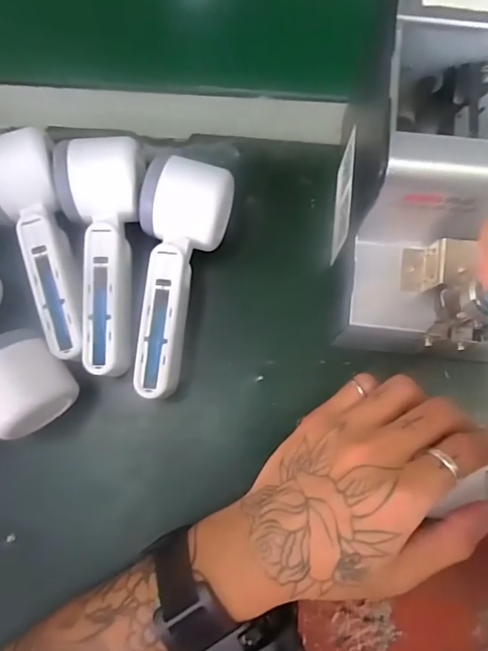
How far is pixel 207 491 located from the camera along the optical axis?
334mm

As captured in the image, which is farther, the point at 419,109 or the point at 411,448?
the point at 419,109

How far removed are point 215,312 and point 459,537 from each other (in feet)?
0.70

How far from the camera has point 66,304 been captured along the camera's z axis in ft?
1.02

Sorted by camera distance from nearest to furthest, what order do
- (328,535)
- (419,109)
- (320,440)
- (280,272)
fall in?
1. (328,535)
2. (320,440)
3. (419,109)
4. (280,272)

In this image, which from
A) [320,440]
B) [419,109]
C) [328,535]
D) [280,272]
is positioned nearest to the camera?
[328,535]

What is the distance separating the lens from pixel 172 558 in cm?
25.4

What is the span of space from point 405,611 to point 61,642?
0.19 meters

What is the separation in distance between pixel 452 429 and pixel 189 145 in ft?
0.91

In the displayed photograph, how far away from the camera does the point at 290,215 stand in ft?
1.20

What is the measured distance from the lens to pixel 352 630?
0.26 meters

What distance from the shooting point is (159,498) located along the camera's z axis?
0.33 metres

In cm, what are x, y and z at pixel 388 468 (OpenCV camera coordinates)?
(7.2, 7.1, 22.7)

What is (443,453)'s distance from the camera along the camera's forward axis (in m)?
0.23

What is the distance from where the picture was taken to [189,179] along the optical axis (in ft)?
1.02

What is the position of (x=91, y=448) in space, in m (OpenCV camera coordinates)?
(-0.110, 0.089, 0.333)

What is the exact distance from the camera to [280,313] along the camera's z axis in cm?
36.3

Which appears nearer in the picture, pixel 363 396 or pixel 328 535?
pixel 328 535

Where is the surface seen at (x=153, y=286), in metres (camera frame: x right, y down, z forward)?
(-0.060, -0.025, 0.310)

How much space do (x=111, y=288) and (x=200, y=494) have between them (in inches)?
6.25

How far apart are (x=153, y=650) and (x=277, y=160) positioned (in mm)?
335

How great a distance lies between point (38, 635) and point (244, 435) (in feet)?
0.57

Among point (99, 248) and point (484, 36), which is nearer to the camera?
point (484, 36)
